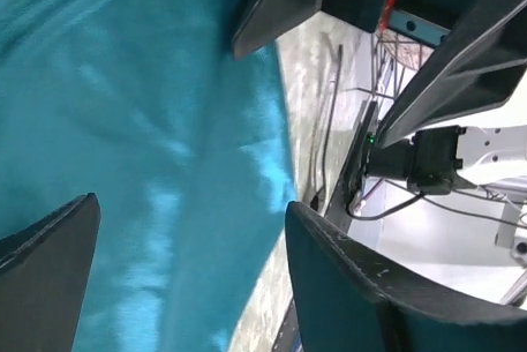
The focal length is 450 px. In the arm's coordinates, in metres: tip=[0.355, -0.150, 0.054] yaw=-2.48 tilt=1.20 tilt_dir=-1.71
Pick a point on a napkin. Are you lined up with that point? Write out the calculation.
Napkin: at (72, 107)
Going straight down, the gripper lands at: (93, 193)
Error right in the image ~ -0.011 m
Error up in the image ~ 0.033 m
Image right, in the arm's axes = (cos(yaw), sin(yaw)) = (cos(-2.48), sin(-2.48)) = (-0.789, -0.614)
Image up, in the arm's axes = (-sin(yaw), cos(yaw)) = (0.614, -0.789)
Move = error right * image right + error up * image up = -0.011 * (-0.789, -0.614) + 0.033 * (0.614, -0.789) = (0.029, -0.019) m
Target = tip + move = (0.355, -0.150) + (0.029, -0.019) = (0.384, -0.169) m
Length of the move = sqrt(0.029**2 + (-0.019)**2) = 0.035 m
Lined up (within 0.02 m)? 0.035 >= 0.02, so no
